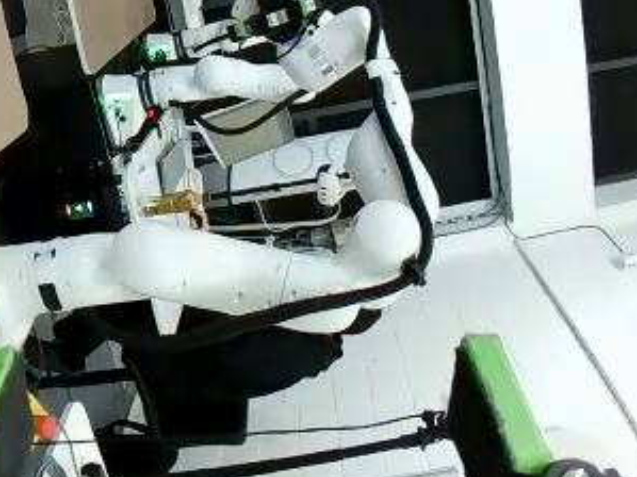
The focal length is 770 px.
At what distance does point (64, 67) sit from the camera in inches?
94.30

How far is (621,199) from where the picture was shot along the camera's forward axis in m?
5.329

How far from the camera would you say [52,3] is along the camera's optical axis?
3058mm

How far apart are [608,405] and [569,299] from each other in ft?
3.284

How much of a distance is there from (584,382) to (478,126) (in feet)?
6.930

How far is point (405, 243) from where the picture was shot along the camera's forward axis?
46.70 inches

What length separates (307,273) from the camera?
119.1 cm

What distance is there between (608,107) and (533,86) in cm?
71.4

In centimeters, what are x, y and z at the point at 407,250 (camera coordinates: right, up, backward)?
(13.8, -1.9, -119.0)

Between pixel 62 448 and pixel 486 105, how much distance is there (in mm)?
4298

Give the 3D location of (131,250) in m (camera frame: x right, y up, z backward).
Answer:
(-0.262, -0.019, -1.066)

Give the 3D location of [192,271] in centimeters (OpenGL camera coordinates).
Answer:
(-17.7, -4.8, -109.0)

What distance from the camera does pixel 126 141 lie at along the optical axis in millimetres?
2234

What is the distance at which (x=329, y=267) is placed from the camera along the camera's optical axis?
1206 mm

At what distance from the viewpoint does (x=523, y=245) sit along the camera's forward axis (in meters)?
5.146

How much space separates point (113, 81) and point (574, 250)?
363.9 cm

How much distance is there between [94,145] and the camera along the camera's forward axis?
2209 mm

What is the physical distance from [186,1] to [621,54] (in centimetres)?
309.3
